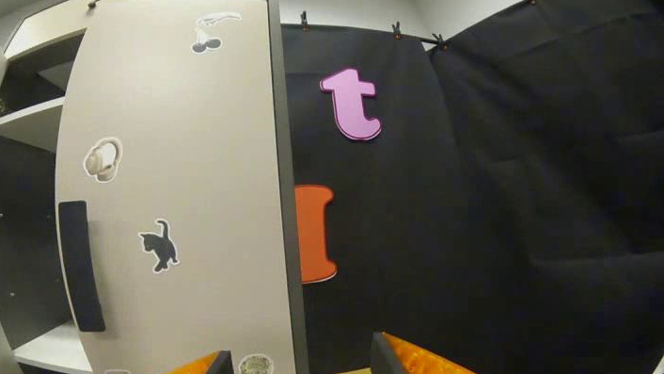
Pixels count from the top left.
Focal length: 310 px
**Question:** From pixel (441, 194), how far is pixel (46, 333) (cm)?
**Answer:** It's about 125.8 centimeters.

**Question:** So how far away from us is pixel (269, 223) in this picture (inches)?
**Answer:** Looks like 12.2 inches.

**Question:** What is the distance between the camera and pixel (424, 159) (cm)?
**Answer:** Depth: 106.2 centimeters.

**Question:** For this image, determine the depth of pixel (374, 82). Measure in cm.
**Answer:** Close to 106.7 centimeters.

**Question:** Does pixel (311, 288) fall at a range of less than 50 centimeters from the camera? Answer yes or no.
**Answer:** No.

